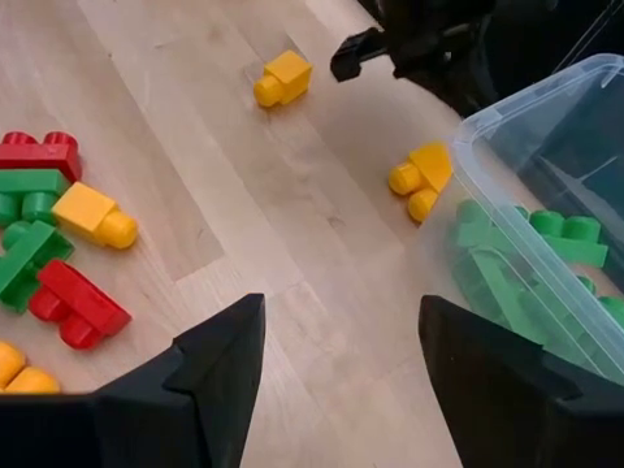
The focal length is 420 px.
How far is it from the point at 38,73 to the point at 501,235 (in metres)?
0.444

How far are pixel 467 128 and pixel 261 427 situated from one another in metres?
0.245

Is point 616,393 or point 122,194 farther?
point 122,194

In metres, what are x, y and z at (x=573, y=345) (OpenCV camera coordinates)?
(0.156, 0.066, 0.249)

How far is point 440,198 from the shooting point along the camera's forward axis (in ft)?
1.008

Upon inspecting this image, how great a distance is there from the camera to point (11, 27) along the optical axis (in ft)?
1.408

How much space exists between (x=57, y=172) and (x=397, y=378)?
315mm

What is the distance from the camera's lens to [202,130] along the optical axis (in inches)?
16.00

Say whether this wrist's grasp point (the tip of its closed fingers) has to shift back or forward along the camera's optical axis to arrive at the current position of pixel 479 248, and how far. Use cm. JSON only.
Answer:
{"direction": "forward", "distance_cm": 18.0}

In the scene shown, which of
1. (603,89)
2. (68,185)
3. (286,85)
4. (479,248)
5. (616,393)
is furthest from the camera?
(286,85)

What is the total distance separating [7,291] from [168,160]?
0.547 feet

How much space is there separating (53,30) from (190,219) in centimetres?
27.0

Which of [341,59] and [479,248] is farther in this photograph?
[341,59]

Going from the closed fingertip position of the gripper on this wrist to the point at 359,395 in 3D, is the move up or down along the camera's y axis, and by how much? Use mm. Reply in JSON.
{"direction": "down", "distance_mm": 104}

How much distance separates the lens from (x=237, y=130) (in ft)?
1.353

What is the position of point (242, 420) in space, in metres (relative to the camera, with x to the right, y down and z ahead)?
(-0.014, 0.037, 0.083)

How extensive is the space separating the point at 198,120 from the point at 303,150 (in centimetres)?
10.7

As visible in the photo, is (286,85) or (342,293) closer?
(342,293)

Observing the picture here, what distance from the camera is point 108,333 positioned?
0.975 ft

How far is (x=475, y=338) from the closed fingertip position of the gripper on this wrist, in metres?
0.037

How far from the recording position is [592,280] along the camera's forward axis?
0.382 meters

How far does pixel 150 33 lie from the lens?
453mm

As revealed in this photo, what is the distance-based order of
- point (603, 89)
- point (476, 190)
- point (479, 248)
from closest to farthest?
1. point (476, 190)
2. point (479, 248)
3. point (603, 89)

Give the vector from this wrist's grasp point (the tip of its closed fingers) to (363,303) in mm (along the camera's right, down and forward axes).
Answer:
(33, 39, 243)

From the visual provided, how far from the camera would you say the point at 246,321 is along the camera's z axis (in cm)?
8.4

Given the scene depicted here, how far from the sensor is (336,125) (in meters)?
0.433

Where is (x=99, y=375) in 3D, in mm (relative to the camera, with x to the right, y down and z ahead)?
(-154, 102, 299)
